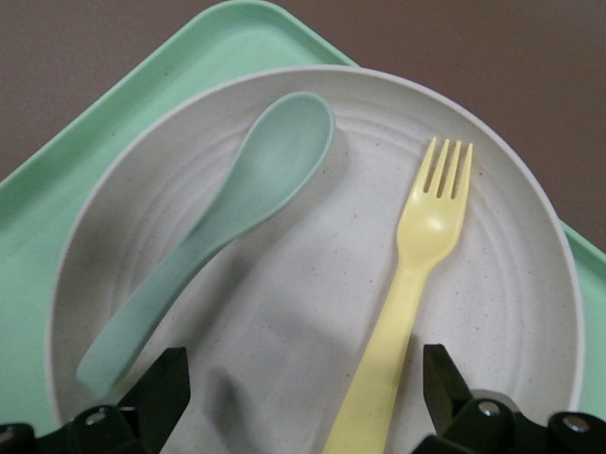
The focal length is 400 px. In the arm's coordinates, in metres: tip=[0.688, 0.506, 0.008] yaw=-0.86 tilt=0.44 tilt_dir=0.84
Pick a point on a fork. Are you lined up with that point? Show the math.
Fork: pixel (434, 210)
Where the gripper would land: (308, 364)
Error right in the image: about 0.054 m
Error up in the image: about 0.060 m
Image right, in the arm's axes = (cos(yaw), sin(yaw)) = (cos(-0.86), sin(-0.86)) = (0.652, -0.758)
Image up, in the arm's axes = (-sin(yaw), cos(yaw)) = (0.758, 0.652)
Move = error right * image right + error up * image up = 0.054 * (0.652, -0.758) + 0.060 * (0.758, 0.652) = (0.081, -0.002) m
Goal = tip + move = (0.688, 0.506) + (0.081, -0.002) = (0.769, 0.504) m
Length of the move = sqrt(0.081^2 + (-0.002)^2) = 0.081 m
Lined up (within 0.02 m)? 0.081 >= 0.02, so no
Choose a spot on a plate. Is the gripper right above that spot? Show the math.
Plate: pixel (273, 322)
Where the gripper would land: (308, 364)
Error right in the image: about -0.014 m
Error up in the image: about 0.016 m
Image right, in the arm's axes = (cos(yaw), sin(yaw)) = (cos(-0.86), sin(-0.86)) = (0.652, -0.758)
Image up, in the arm's axes = (-sin(yaw), cos(yaw)) = (0.758, 0.652)
Move = error right * image right + error up * image up = -0.014 * (0.652, -0.758) + 0.016 * (0.758, 0.652) = (0.003, 0.021) m
Goal = tip + move = (0.688, 0.506) + (0.003, 0.021) = (0.691, 0.527) m
Length of the move = sqrt(0.003^2 + 0.021^2) = 0.021 m
Lined up (within 0.02 m)? 0.021 >= 0.02, so no
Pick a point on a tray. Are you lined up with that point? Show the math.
Tray: pixel (239, 37)
Where the gripper would land: (308, 364)
Error right in the image: about -0.037 m
Error up in the image: about 0.162 m
Image right, in the arm's axes = (cos(yaw), sin(yaw)) = (cos(-0.86), sin(-0.86)) = (0.652, -0.758)
Image up, in the arm's axes = (-sin(yaw), cos(yaw)) = (0.758, 0.652)
Move = error right * image right + error up * image up = -0.037 * (0.652, -0.758) + 0.162 * (0.758, 0.652) = (0.099, 0.134) m
Goal = tip + move = (0.688, 0.506) + (0.099, 0.134) = (0.787, 0.640) m
Length of the move = sqrt(0.099^2 + 0.134^2) = 0.167 m
Lined up (within 0.02 m)? 0.167 >= 0.02, so no
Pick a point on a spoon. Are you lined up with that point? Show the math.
Spoon: pixel (286, 143)
Where the gripper would land: (308, 364)
Error right in the image: about -0.008 m
Error up in the image: about 0.092 m
Image right, in the arm's axes = (cos(yaw), sin(yaw)) = (cos(-0.86), sin(-0.86)) = (0.652, -0.758)
Image up, in the arm's axes = (-sin(yaw), cos(yaw)) = (0.758, 0.652)
Move = error right * image right + error up * image up = -0.008 * (0.652, -0.758) + 0.092 * (0.758, 0.652) = (0.065, 0.066) m
Goal = tip + move = (0.688, 0.506) + (0.065, 0.066) = (0.753, 0.572) m
Length of the move = sqrt(0.065^2 + 0.066^2) = 0.093 m
Lined up (within 0.02 m)? 0.093 >= 0.02, so no
